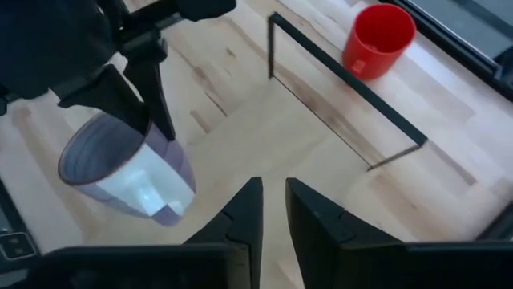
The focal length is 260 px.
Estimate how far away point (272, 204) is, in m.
0.362
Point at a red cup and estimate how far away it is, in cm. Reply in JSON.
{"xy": [381, 35], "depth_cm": 42.4}
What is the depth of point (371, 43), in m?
0.448
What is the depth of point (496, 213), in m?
0.374
